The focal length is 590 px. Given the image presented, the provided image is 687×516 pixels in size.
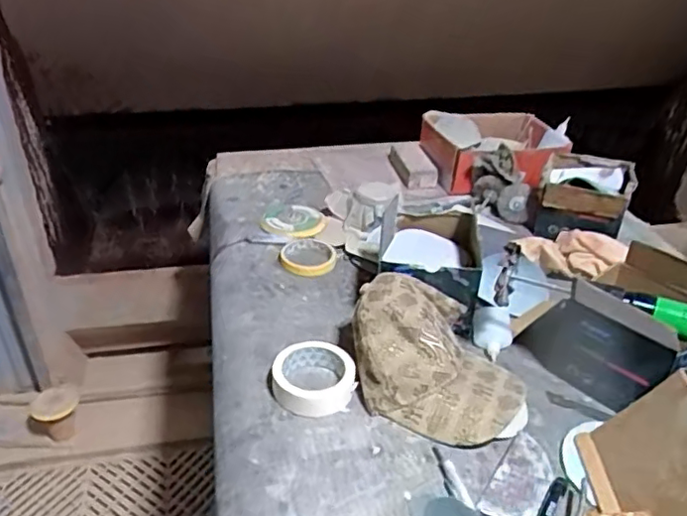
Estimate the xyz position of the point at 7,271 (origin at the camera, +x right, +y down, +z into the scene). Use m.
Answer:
(-0.851, 0.034, 1.449)

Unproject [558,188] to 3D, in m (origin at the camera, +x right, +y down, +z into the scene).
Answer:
(0.357, -0.116, 1.007)

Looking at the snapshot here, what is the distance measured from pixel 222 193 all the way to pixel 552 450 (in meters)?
0.783

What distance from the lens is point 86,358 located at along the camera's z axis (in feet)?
5.933

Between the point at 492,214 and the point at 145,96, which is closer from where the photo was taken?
the point at 492,214

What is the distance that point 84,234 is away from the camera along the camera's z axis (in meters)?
1.848

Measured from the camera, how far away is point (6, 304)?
4.899 feet

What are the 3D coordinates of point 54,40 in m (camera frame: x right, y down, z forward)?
(-0.844, -0.635, 1.676)

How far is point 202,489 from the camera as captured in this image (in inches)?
57.47

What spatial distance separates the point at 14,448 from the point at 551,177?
4.801 feet

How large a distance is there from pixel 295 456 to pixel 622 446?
35.1 centimetres

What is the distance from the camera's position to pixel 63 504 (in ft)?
4.622

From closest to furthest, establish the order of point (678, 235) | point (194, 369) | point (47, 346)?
1. point (47, 346)
2. point (194, 369)
3. point (678, 235)

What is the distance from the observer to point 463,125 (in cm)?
127.8

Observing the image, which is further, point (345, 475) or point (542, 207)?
point (542, 207)

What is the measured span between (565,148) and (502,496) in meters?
0.758

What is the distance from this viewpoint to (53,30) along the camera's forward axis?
5.462 feet

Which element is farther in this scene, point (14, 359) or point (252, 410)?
point (14, 359)

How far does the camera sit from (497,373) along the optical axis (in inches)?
28.67

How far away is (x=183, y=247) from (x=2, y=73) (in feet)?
2.603

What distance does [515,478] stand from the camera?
2.079ft

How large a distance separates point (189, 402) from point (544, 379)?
1198 mm

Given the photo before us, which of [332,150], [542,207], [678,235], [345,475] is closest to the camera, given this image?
[345,475]
